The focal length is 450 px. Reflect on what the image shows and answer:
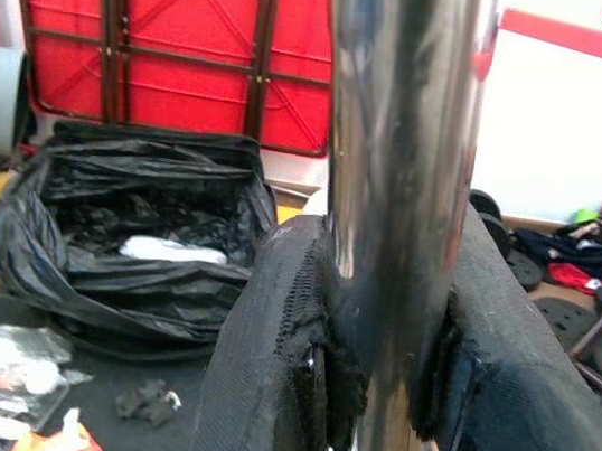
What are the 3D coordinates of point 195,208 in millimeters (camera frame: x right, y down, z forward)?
(-253, -42, 1093)

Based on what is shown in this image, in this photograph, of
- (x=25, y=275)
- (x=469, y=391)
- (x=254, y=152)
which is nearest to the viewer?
(x=469, y=391)

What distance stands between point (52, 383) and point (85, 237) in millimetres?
305

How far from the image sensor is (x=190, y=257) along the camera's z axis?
34.41 inches

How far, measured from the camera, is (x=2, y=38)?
124.4cm

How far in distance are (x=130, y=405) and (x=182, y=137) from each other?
571 mm

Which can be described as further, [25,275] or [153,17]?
[153,17]

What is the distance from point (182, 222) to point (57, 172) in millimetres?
290

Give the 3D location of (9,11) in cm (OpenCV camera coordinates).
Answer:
(-78.4, -57.6, 121.6)

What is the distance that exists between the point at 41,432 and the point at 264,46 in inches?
38.00

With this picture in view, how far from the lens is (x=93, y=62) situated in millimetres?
1235

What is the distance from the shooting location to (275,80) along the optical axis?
126.8 centimetres

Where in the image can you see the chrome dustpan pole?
(407, 163)

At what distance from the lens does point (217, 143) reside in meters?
1.068

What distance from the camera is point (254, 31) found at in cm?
118.9

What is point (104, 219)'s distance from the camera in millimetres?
988

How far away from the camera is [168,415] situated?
802mm
